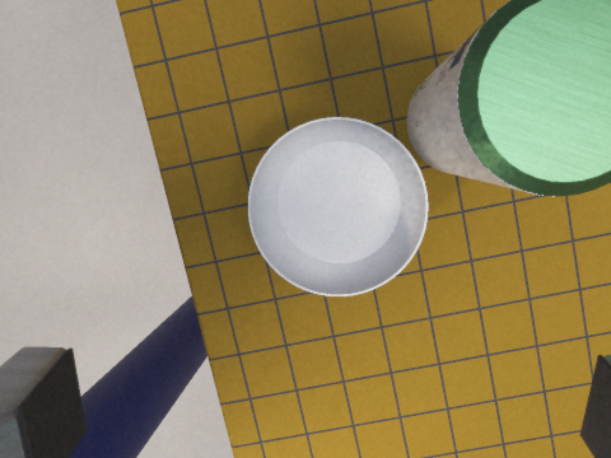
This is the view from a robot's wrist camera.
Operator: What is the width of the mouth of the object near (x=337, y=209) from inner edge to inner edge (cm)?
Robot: 8cm
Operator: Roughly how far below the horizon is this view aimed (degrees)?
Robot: 80°
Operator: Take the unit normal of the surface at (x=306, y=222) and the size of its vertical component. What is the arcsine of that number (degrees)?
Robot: 90°
